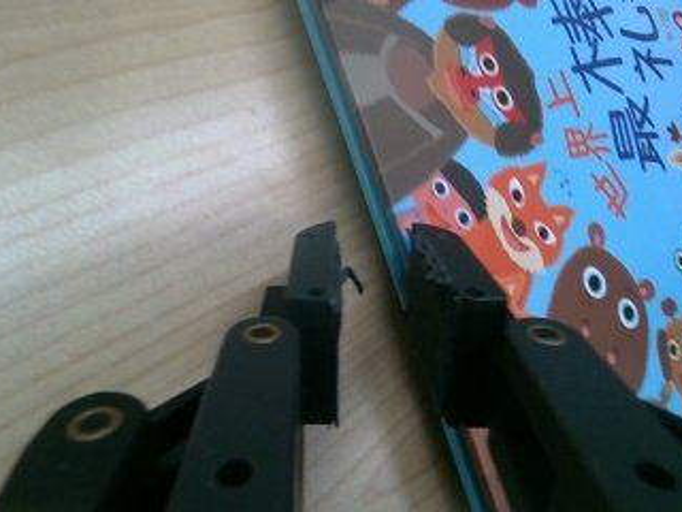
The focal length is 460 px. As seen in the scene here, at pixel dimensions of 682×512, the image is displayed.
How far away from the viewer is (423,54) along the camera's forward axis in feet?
0.42

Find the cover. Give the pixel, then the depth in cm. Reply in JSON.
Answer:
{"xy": [567, 161], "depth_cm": 15.2}

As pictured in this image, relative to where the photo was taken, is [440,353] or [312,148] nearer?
[440,353]

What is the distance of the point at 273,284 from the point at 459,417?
0.177 feet

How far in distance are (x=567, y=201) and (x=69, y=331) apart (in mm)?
142

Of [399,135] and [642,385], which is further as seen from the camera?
[642,385]

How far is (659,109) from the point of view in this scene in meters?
0.18

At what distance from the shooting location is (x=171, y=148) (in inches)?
4.35

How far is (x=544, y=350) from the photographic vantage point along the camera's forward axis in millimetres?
68

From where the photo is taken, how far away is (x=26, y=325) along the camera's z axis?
90mm

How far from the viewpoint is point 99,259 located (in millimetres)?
98

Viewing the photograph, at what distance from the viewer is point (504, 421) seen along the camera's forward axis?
0.244ft

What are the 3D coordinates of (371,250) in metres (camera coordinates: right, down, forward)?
(0.008, -0.001, 0.129)

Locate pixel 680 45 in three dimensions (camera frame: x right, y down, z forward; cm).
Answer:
(14.5, -9.0, 20.0)

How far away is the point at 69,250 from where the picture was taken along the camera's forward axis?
0.315 feet

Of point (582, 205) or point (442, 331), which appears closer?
point (442, 331)

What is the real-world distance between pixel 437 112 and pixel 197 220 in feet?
0.23

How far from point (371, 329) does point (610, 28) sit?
0.15 m
